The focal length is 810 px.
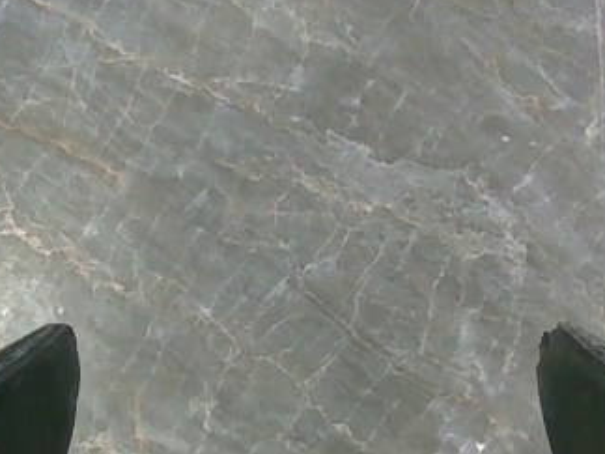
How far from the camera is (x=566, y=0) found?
36.5 centimetres

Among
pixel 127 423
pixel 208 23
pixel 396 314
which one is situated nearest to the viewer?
pixel 127 423

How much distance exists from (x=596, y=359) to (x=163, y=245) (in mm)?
219

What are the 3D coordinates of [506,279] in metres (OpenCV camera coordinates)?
(0.084, 0.022, 0.328)

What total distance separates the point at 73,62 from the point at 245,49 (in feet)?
0.229

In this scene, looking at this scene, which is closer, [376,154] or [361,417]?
[361,417]

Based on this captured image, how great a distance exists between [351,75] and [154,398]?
15.5 cm

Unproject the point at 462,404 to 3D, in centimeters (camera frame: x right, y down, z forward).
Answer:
(6.3, 7.0, 31.3)

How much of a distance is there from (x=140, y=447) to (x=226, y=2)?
18.4 centimetres

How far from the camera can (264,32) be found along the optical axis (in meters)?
0.342

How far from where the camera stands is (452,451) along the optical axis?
308 millimetres

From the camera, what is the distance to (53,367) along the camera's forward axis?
13.5cm

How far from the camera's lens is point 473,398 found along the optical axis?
1.031 ft

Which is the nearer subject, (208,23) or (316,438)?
(316,438)

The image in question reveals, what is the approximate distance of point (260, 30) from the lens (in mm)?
342

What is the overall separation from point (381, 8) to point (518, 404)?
0.176 metres

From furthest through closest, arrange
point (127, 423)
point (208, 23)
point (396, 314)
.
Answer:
1. point (208, 23)
2. point (396, 314)
3. point (127, 423)

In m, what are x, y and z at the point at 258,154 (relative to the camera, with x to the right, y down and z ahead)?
(-0.018, -0.029, 0.329)

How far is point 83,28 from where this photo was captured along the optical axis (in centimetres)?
33.3

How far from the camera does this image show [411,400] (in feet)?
1.021

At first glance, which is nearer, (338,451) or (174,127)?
(338,451)

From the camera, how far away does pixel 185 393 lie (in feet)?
0.989

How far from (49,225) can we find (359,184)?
12.3 cm
